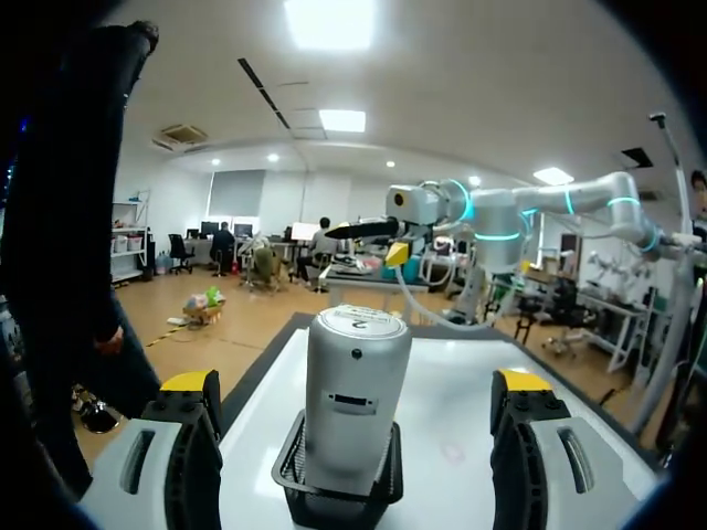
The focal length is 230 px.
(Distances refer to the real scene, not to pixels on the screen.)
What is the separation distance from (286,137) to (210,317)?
10.148ft

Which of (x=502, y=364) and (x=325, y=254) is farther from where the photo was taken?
(x=325, y=254)

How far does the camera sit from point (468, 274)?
2.115m

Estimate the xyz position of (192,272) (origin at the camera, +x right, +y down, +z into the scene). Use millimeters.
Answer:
(-3629, -29, 4172)

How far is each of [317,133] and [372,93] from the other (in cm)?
144.0

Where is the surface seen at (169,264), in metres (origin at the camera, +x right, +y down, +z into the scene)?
(-4.066, -0.195, 3.804)

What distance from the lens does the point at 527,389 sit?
2.59 inches

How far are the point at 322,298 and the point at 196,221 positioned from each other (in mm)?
3774

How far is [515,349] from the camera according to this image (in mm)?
514

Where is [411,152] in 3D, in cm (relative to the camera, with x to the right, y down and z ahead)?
(88.0, -203.7, 350.9)

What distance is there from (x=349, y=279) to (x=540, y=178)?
4.235m

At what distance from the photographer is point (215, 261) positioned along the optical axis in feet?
14.240

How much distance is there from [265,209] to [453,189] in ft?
16.186

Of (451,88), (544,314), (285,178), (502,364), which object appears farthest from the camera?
(285,178)

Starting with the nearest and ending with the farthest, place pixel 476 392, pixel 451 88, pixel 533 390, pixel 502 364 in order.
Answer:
1. pixel 533 390
2. pixel 476 392
3. pixel 502 364
4. pixel 451 88

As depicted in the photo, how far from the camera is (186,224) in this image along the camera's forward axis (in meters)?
4.207

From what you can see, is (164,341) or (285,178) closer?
(164,341)

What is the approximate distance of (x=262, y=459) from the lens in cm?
17.4

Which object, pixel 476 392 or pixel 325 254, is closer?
pixel 476 392

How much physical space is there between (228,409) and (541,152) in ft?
13.032

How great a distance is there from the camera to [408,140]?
10.513 ft

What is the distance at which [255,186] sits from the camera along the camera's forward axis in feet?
15.005

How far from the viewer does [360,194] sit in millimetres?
4678
